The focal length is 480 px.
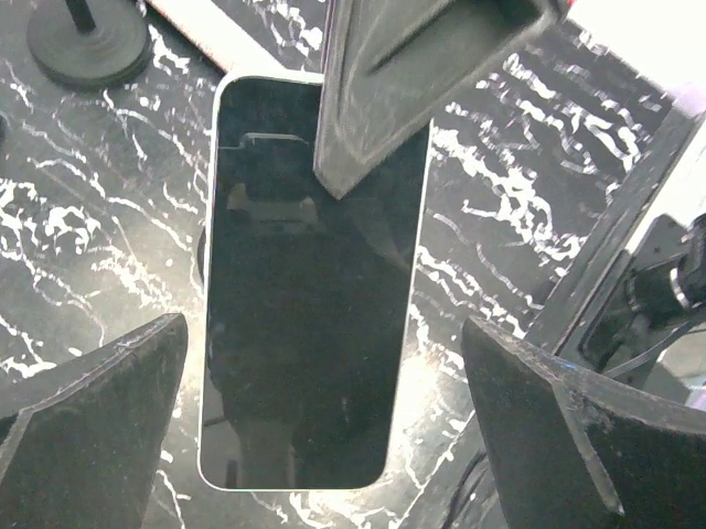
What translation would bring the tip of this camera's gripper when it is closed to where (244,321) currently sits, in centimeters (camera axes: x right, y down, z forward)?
(-2.7, 0.0, 1.0)

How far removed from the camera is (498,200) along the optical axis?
19.66 inches

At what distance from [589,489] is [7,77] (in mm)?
539

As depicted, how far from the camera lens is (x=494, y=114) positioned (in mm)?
530

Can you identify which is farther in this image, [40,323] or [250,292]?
[40,323]

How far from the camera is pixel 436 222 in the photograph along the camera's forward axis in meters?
0.48

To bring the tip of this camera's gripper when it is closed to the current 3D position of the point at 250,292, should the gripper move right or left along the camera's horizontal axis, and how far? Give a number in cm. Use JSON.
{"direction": "left", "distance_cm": 2.5}

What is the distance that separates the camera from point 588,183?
531mm

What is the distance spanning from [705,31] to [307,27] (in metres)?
0.44

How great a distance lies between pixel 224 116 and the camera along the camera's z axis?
0.15 m

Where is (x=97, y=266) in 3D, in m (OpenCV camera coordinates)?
(-0.216, 0.001, 0.393)

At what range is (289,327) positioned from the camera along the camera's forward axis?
0.16 m

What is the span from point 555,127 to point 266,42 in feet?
1.08

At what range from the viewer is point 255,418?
166mm

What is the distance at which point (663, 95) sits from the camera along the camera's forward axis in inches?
23.44

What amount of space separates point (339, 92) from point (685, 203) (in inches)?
22.08

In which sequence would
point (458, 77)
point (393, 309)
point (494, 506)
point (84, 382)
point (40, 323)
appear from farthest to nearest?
1. point (494, 506)
2. point (40, 323)
3. point (393, 309)
4. point (458, 77)
5. point (84, 382)

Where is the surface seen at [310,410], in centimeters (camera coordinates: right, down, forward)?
(-1.5, 5.2, 17.0)

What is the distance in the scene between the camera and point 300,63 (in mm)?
495

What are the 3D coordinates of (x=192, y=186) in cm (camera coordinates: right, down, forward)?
(-14.7, -7.1, 43.2)

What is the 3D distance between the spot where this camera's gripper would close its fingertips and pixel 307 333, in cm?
1.7

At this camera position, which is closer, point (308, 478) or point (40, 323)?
point (308, 478)

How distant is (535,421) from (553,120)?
521 millimetres

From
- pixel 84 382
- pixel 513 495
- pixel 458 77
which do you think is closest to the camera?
pixel 84 382

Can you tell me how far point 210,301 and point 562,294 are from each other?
41.6cm

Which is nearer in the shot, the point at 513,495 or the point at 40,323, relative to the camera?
the point at 513,495

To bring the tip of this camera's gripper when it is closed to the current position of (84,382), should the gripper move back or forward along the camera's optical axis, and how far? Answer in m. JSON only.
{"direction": "back", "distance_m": 0.063}
